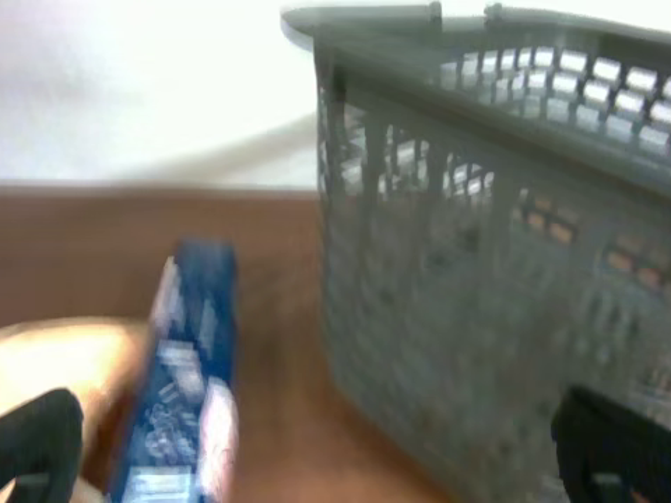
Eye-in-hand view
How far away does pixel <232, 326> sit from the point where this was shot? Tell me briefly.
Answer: It's about 348 millimetres away.
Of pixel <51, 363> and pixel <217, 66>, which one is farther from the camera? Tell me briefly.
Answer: Pixel <217, 66> sits farther back.
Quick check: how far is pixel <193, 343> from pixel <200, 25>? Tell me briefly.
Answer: It comes to 389 millimetres.
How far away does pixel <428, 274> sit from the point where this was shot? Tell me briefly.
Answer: Estimated at 239 millimetres.
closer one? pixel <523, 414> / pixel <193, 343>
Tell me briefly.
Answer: Going with pixel <523, 414>.
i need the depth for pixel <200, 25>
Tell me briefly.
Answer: Looks like 521 millimetres.
